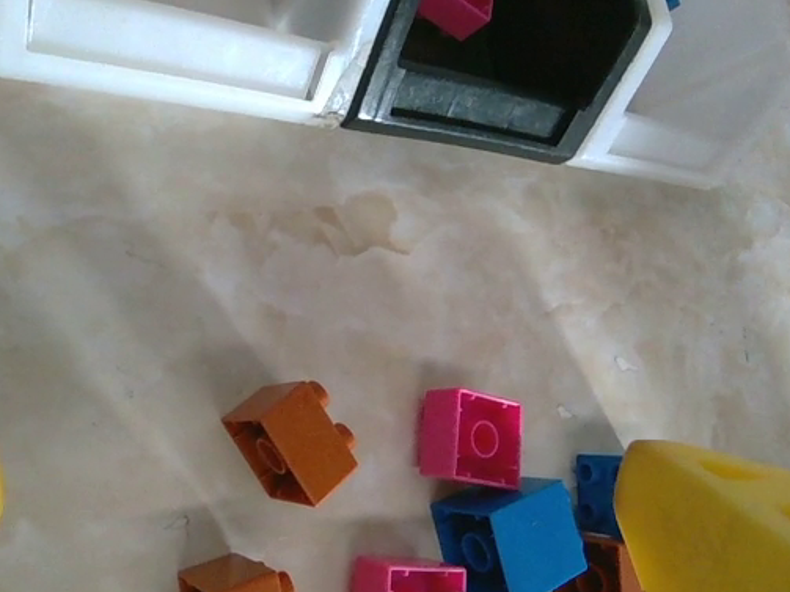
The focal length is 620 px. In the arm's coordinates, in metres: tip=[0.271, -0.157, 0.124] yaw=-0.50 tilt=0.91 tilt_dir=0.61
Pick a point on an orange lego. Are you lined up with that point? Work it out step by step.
Orange lego: at (291, 443)
Spot straight below the gripper: (122, 462)
Offset right in the picture ≈ 0.040 m
Offset up in the picture ≈ 0.006 m
Picture right, in the arm's axes = (cos(yaw), sin(yaw)) = (cos(-0.50), sin(-0.50)) = (0.878, -0.479)
Picture up, in the arm's axes = (-sin(yaw), cos(yaw)) = (0.479, 0.878)
Move = offset right * picture right + offset up * picture up = 0.040 * (0.878, -0.479) + 0.006 * (0.479, 0.878) = (0.038, -0.014) m
Goal = tip + move = (0.271, -0.157) + (0.038, -0.014) = (0.309, -0.171) m
Distance to move = sqrt(0.038^2 + (-0.014)^2) = 0.040 m
Lined up (within 0.02 m)? 0.040 >= 0.02, so no
